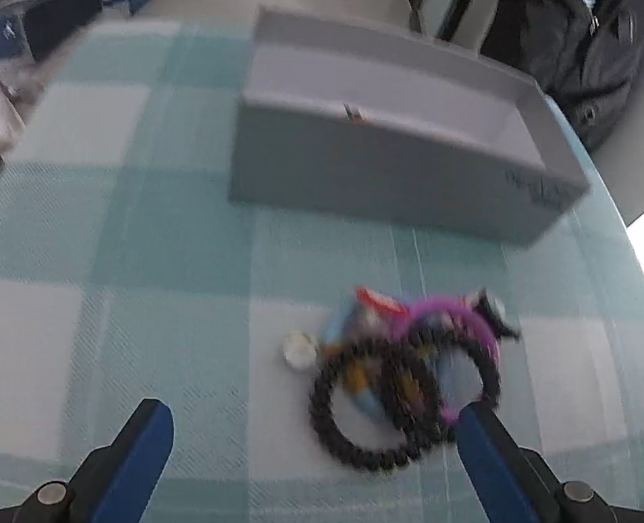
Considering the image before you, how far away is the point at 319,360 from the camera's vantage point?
0.169 metres

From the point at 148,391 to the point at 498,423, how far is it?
4.89 inches

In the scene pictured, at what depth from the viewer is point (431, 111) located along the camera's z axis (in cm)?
26.2

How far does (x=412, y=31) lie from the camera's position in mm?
1349

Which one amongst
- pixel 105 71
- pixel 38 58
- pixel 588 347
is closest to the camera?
pixel 588 347

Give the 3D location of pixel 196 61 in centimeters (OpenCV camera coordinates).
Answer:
(-8.6, -14.1, 25.8)

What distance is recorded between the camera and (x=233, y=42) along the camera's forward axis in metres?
0.281

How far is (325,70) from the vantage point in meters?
0.237

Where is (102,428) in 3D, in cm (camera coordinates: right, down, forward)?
(-8.3, 6.2, 13.2)

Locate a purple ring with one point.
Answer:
[455, 314]

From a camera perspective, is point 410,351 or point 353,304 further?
point 353,304

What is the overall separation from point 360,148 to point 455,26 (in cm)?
98.1

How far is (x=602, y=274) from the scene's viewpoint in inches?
9.58

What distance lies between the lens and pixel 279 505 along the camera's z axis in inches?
5.29

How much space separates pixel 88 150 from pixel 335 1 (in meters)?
1.530

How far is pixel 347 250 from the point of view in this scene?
0.202 meters

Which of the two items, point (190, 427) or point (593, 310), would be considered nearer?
point (190, 427)

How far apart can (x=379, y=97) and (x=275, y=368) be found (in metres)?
0.184
